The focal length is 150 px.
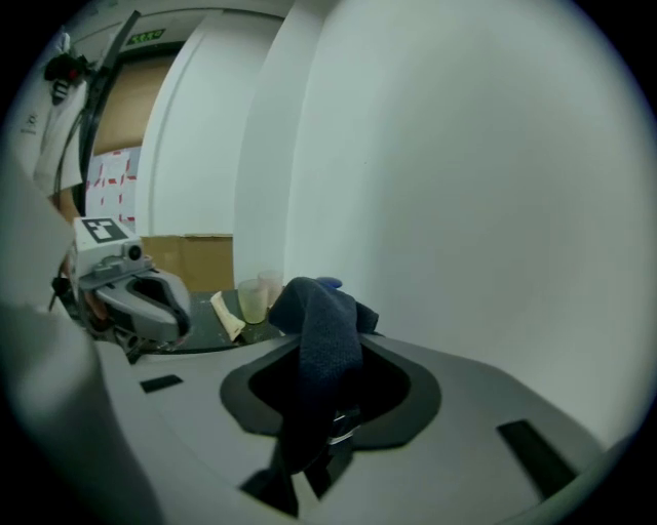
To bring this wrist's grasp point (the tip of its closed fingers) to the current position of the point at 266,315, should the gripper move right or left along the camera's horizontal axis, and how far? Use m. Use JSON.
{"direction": "left", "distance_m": 0.177}

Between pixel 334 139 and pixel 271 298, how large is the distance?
1.478 feet

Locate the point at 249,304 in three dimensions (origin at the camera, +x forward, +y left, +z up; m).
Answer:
(0.354, 0.201, -0.113)

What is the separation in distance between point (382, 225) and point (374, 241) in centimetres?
2.5

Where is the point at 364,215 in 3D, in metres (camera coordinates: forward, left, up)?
(0.218, -0.050, 0.063)

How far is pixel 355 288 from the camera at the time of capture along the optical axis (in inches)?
9.40

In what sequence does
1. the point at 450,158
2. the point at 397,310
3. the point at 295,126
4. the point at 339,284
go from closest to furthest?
1. the point at 450,158
2. the point at 397,310
3. the point at 339,284
4. the point at 295,126

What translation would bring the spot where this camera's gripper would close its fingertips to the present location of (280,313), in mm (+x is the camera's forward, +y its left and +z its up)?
(18, 35, 6)

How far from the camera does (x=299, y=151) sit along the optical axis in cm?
47.6

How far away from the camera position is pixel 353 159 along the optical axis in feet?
0.771

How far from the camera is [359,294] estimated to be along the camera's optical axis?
0.231 metres

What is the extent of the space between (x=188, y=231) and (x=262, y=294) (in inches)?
28.50

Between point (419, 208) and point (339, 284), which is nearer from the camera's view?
point (419, 208)

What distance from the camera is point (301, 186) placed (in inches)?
17.88

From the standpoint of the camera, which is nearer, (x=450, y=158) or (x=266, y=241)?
(x=450, y=158)

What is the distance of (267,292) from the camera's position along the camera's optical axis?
388 mm

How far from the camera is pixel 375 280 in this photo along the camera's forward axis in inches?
7.96

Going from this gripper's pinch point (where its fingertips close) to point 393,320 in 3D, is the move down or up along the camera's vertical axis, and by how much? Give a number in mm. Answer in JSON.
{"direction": "down", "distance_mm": 23}

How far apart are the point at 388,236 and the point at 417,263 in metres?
0.050

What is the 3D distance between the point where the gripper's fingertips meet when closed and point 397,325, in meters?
0.111

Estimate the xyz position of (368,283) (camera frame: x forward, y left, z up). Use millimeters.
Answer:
(215, -54, -35)

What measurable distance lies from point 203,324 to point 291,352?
0.415 metres

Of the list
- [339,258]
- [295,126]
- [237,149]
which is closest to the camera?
[339,258]

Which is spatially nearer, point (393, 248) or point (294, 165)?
point (393, 248)

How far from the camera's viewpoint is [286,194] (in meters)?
0.558

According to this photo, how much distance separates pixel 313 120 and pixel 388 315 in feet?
1.777

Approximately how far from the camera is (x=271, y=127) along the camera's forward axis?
1.482ft
